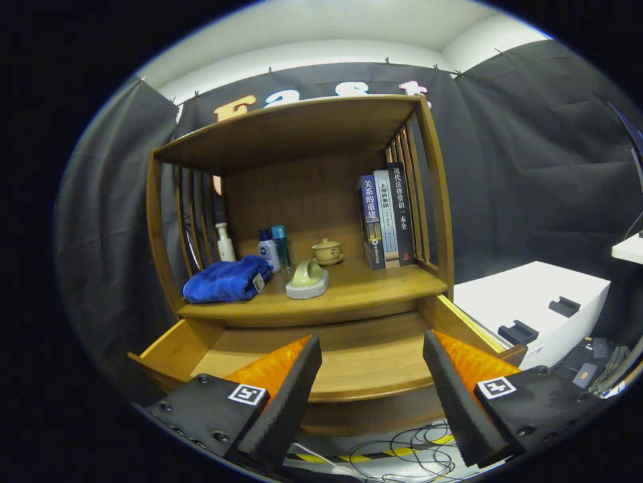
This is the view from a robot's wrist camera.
Operator: What's the camera depth reading for the spot at pixel 500,169? Measure in centimetres. Just the number.
Robot: 81
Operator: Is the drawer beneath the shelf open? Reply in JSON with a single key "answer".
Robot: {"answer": "yes"}
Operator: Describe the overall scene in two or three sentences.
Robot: A wooden shelf unit with slatted sides stands in front of dark curtains, holding a folded blue cloth, some bottles, a brush-like item with a handle, a small lidded pot and a few upright books. A drawer below the shelf is pulled out, and two black and orange gripper fingers reach in from the bottom of the view. Loose cables lie on the floor, and a white piece of furniture stands to the right.
Operator: Which is closer to the camera if you compare the folded blue towel at 227,280 and the white pump bottle at 225,243?
Robot: folded blue towel
Operator: Work out how far the small lidded teapot at 327,251 is from the camera's viewpoint. Measure in centimetres. Just the number.
Robot: 60
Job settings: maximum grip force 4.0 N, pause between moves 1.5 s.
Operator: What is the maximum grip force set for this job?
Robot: The maximum grip force is set to 4.0 N.
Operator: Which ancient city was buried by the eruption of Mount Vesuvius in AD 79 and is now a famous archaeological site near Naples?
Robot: Pompeii was buried by the eruption of Mount Vesuvius in AD 79.
Operator: How do the spot at pixel 368,225 and the spot at pixel 298,375 compare, which is closer to the camera?
Robot: spot at pixel 298,375
